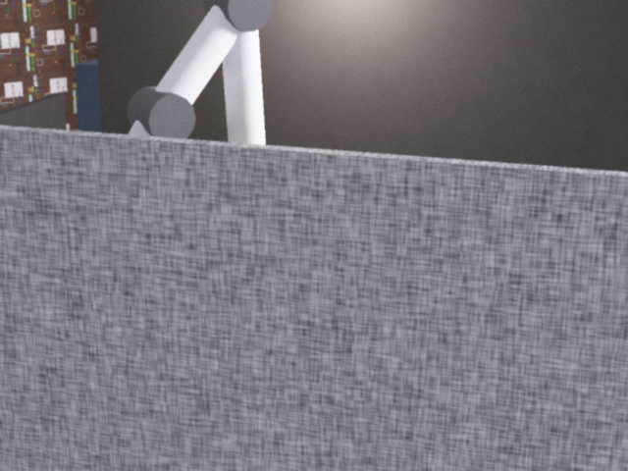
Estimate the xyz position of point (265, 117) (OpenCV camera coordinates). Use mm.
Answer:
(-105, -256, 2271)

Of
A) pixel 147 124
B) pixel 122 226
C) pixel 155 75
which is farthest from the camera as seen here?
pixel 155 75

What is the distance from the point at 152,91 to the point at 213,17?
14.6 centimetres

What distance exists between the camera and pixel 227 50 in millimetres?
1598

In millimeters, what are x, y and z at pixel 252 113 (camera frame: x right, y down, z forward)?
(-96, -192, 1647)

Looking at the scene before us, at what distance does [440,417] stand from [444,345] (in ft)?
0.294

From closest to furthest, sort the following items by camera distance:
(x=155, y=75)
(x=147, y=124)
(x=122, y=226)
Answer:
(x=122, y=226) → (x=147, y=124) → (x=155, y=75)

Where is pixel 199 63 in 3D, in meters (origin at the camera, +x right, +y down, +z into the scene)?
(-0.171, -0.257, 1.569)

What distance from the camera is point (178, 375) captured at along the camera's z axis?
129.1 centimetres

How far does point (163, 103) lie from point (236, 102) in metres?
0.146

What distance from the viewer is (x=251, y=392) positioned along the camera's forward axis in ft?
4.165

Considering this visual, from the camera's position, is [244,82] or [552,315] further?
[244,82]

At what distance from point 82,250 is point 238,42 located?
19.08 inches

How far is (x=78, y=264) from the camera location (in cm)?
128.4

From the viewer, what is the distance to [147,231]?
4.085 ft

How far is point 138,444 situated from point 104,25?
4.068 feet

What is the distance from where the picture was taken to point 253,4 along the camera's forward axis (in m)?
1.585

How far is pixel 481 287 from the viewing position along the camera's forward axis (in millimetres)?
1154

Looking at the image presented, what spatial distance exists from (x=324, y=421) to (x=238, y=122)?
577 millimetres

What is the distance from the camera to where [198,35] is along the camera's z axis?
1579 millimetres

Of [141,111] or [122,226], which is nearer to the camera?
[122,226]

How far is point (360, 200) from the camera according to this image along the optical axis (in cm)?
116.2
